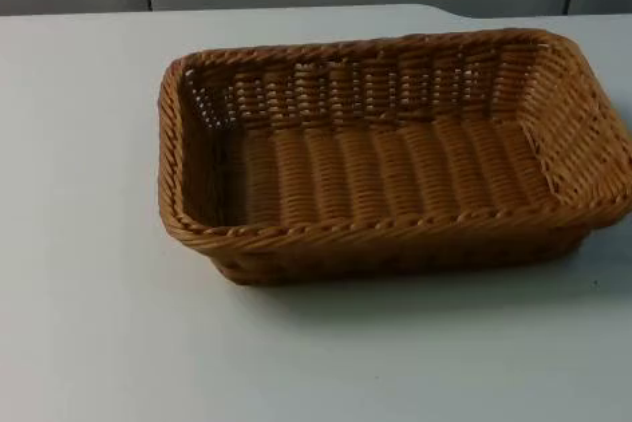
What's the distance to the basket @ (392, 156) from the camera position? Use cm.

about 60.4 cm

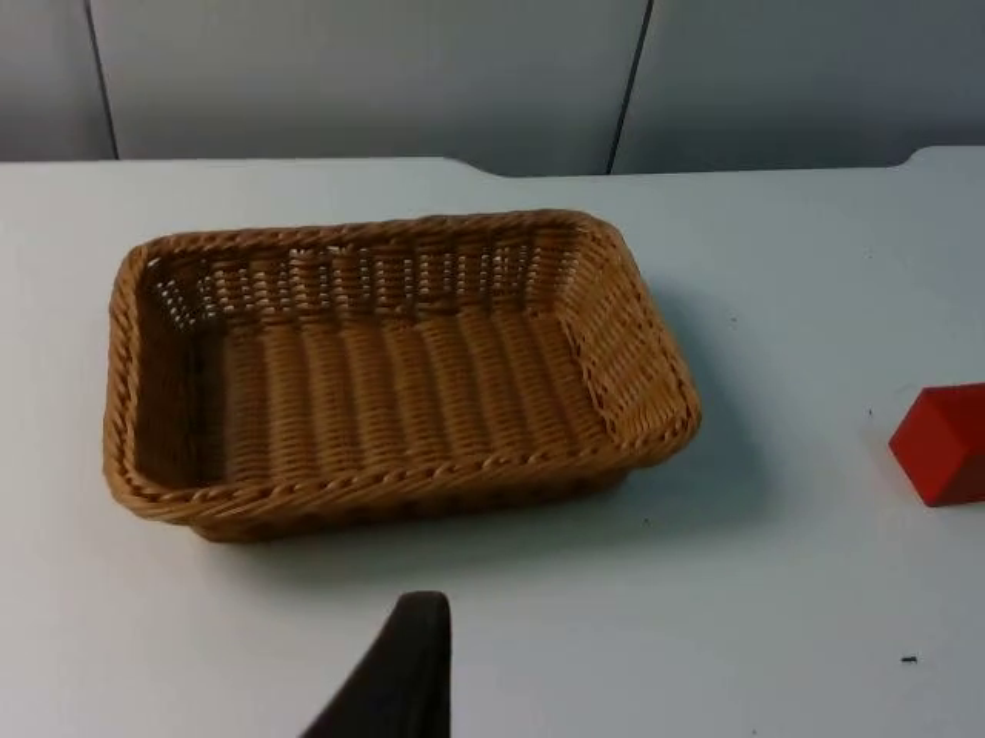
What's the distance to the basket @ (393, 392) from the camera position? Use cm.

about 56.0 cm

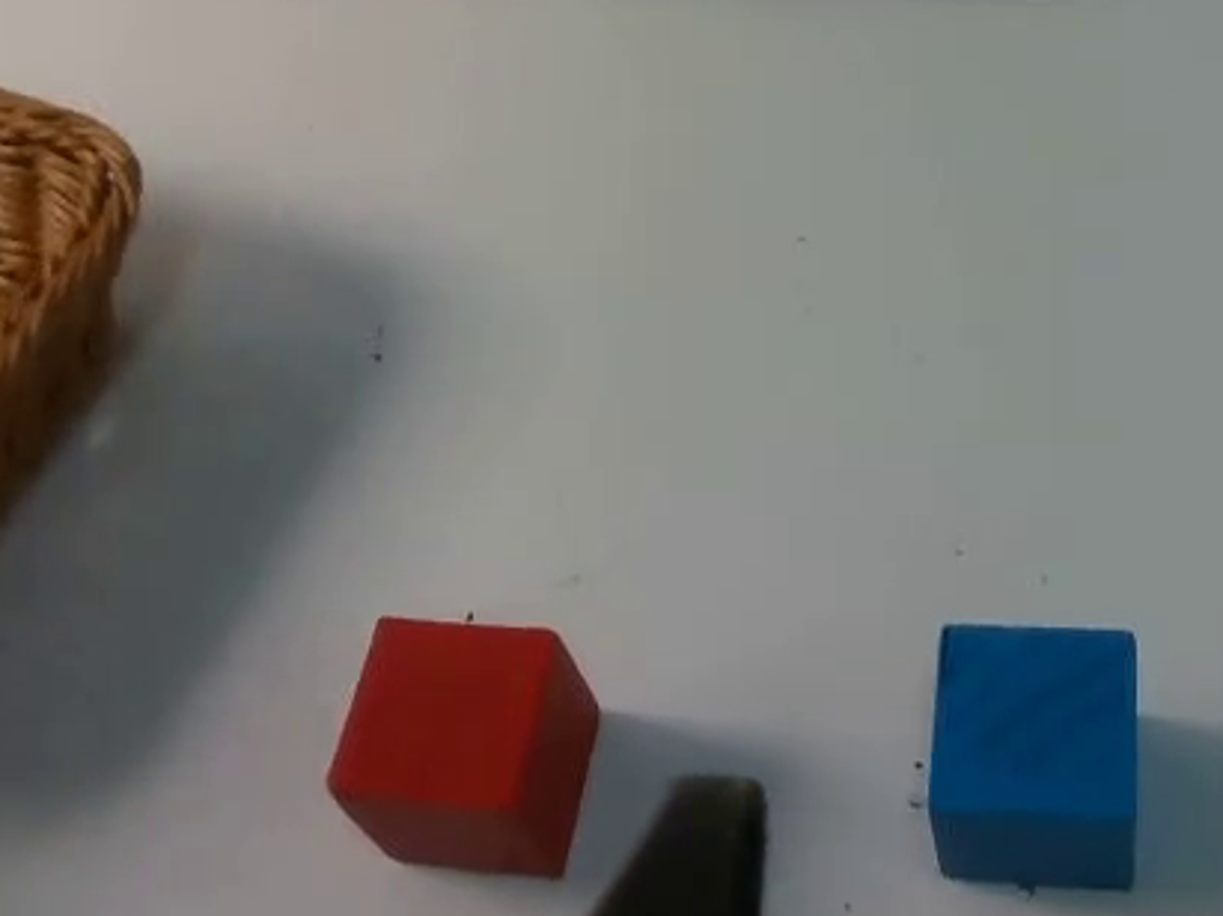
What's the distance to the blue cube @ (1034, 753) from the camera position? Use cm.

about 43.3 cm

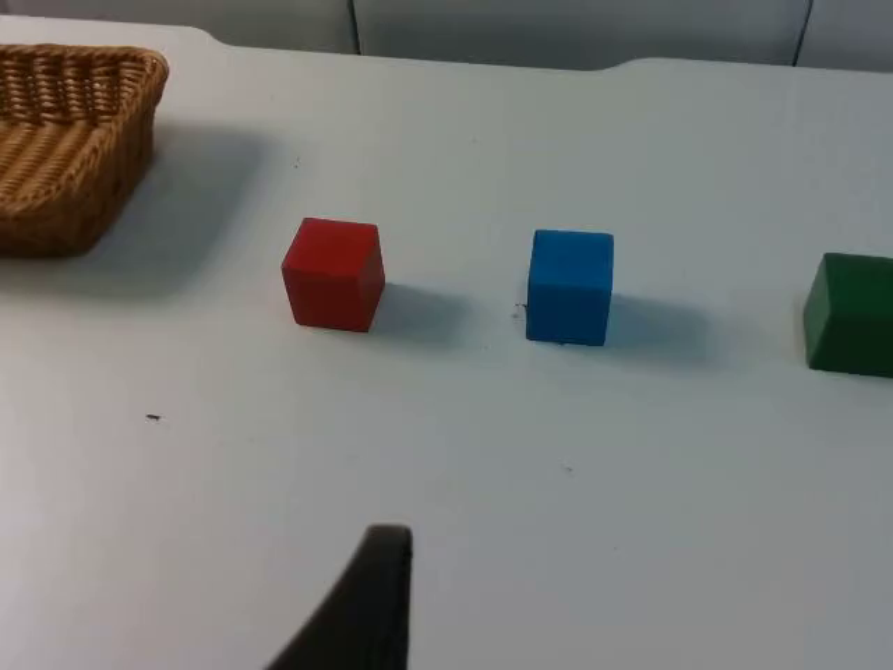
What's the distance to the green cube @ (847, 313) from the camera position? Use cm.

about 47.2 cm

